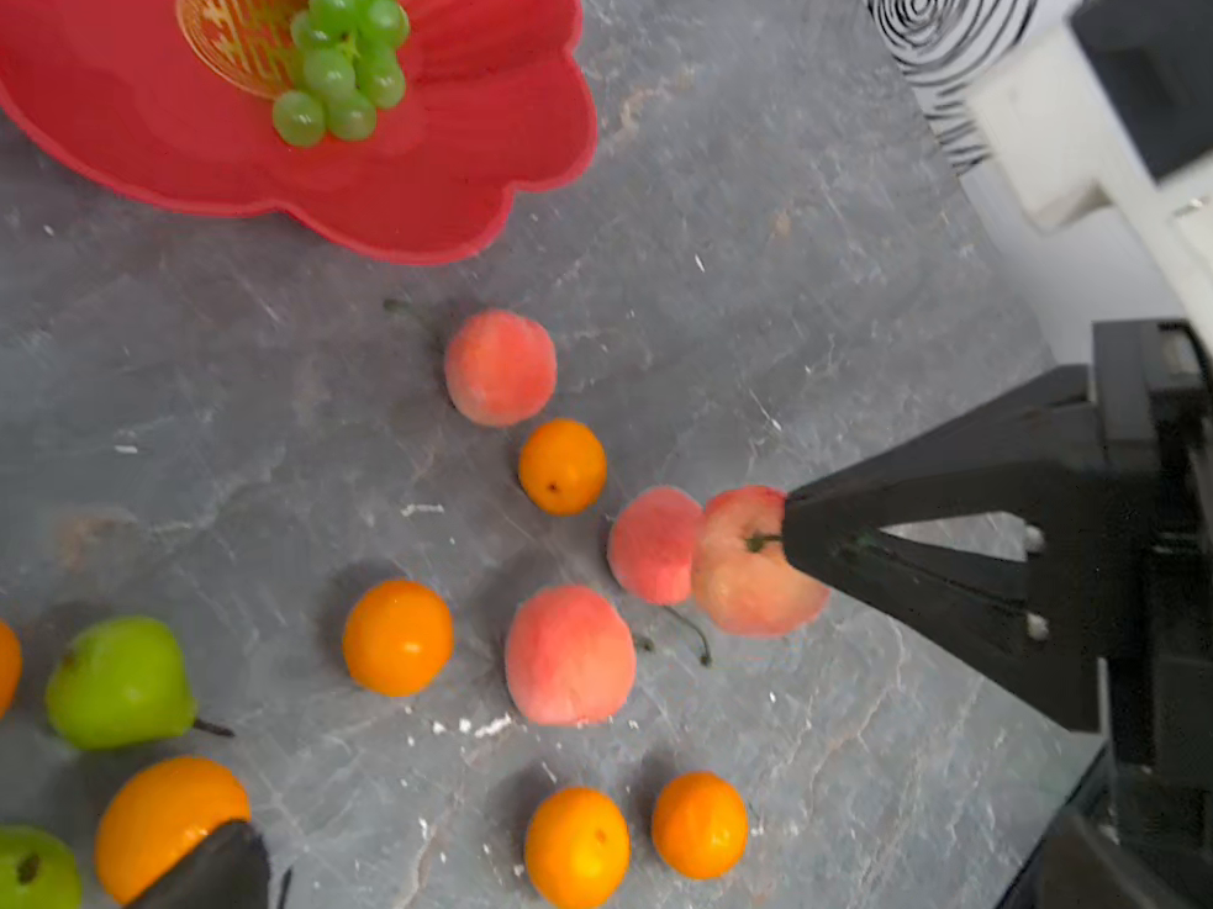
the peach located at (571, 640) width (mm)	42
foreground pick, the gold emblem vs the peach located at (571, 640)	peach
